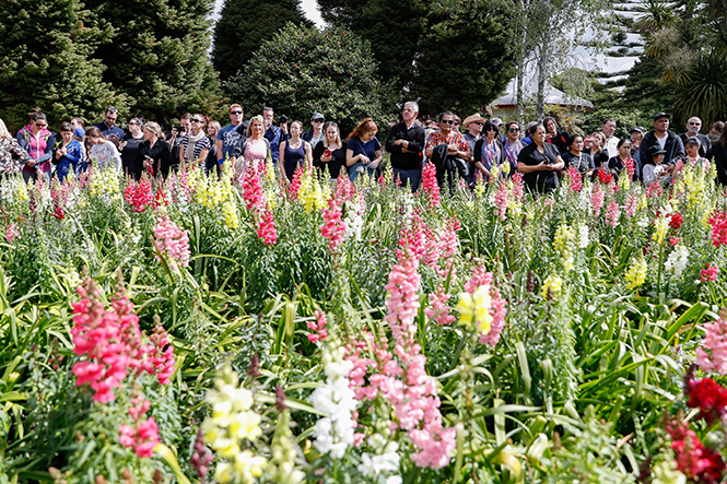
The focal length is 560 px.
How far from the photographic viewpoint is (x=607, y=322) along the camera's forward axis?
11.1 feet

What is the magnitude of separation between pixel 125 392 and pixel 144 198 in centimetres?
356

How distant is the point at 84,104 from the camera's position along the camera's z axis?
64.1 feet

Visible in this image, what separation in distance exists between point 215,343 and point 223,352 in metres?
0.18

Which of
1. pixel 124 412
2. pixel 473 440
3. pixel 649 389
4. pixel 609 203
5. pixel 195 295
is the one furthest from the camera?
pixel 609 203

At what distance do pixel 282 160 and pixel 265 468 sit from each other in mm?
7416

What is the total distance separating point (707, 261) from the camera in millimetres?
4023

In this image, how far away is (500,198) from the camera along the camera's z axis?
536 centimetres

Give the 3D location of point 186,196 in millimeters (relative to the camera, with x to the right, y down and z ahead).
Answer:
(-1757, -455, 5531)

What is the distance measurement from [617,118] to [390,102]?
12.6 meters

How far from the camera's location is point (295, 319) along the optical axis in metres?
3.23

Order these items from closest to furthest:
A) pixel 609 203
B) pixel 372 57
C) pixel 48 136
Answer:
pixel 609 203, pixel 48 136, pixel 372 57

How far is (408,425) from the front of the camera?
180cm

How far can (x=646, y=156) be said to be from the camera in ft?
30.2

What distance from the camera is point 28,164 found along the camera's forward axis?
8586 mm

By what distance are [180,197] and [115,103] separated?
55.9 feet

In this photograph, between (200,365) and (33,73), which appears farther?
(33,73)

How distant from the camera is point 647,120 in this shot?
106 feet

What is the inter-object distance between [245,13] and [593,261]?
34.6 m

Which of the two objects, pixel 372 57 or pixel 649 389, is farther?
pixel 372 57

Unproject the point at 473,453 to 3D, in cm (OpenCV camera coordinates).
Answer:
(40, 77, 203)

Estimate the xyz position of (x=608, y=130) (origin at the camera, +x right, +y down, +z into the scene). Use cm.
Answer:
(465, -212, 1059)

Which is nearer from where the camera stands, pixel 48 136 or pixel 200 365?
pixel 200 365
